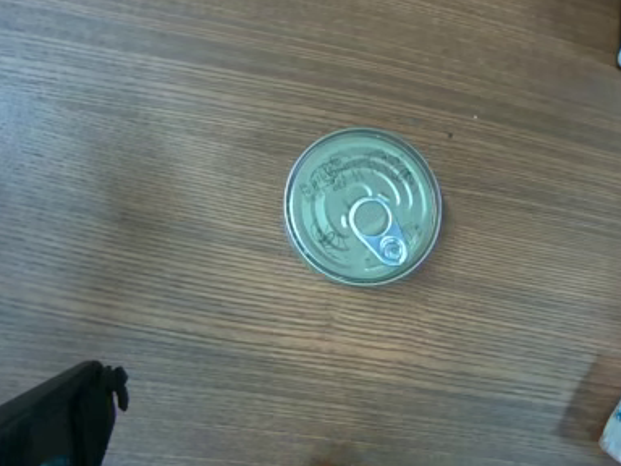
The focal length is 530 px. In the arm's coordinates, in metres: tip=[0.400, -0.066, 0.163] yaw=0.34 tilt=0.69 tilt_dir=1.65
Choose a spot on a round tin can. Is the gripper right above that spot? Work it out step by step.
Round tin can: pixel (361, 194)
Spot straight below the gripper: (302, 342)
Offset right in the picture ≈ 0.022 m
Offset up in the picture ≈ 0.069 m
Picture right, in the arm's axes = (cos(yaw), sin(yaw)) = (cos(0.34), sin(0.34)) = (0.943, 0.333)
Picture up, in the arm's axes = (-sin(yaw), cos(yaw)) = (-0.333, 0.943)
Move = offset right · picture right + offset up · picture up = 0.022 · (0.943, 0.333) + 0.069 · (-0.333, 0.943) = (-0.002, 0.072) m
Target = tip + move = (0.400, -0.066) + (-0.002, 0.072) = (0.398, 0.006) m
Length of the move = √((-0.002)² + 0.072²) = 0.072 m
Lined up (within 0.02 m)? 0.072 ≥ 0.02, so no
